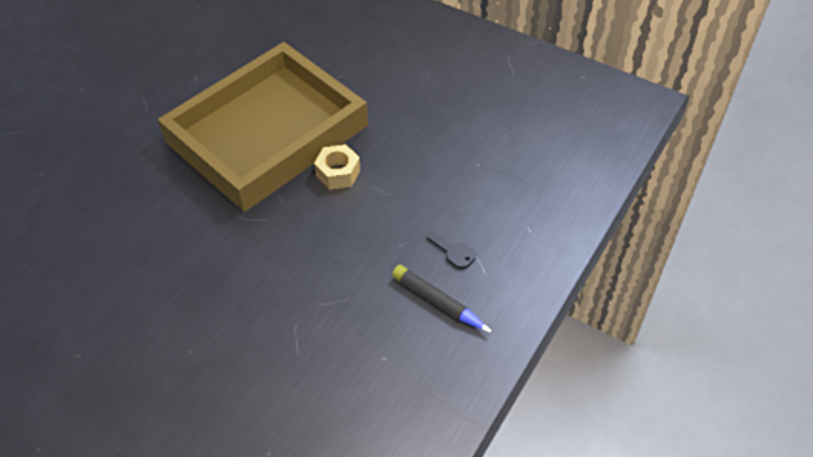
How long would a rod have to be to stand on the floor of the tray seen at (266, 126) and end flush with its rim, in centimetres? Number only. 1.9
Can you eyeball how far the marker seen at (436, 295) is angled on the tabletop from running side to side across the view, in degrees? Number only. 38
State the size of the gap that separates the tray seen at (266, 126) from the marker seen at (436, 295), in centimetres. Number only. 13.1
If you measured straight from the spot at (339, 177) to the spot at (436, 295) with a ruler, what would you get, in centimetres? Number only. 13.8
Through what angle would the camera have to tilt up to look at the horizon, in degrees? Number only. 52
